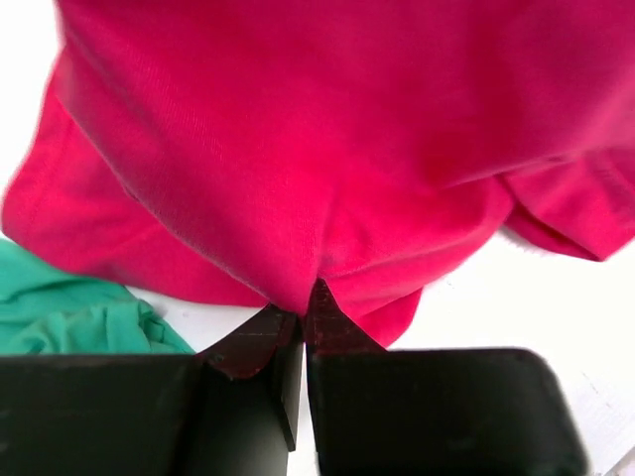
### Find the depth of the point at (425,256). I need it in centimeters. A rough figure will do.
20 centimeters

### The point at (477,239) and the point at (30,84): distance (centimeters)? A rough figure will do.
29 centimeters

### Estimate the camera's range to the point at (477,239). I need it in centimeters. A rough figure will do.
21 centimeters

### From this vantage point, how far off is the point at (137,114) (centimeters)? A rough figure will do.
14 centimeters

### Along the viewing direction, how far away is the point at (195,145) (centimeters)? A rough figure will do.
14 centimeters

### Let me know the depth of the point at (515,148). I need it in centimeters. A rough figure will do.
18 centimeters

### Can you tell how far the point at (30,84) is from the camera (centimeters)? A rough figure will do.
24 centimeters

